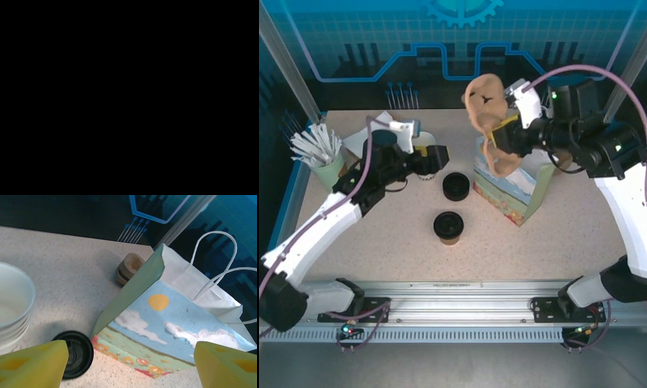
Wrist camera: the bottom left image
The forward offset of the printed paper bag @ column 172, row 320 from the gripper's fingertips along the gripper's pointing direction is 128 millimeters.
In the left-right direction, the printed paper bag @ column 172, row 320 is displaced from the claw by 65 millimeters to the right.
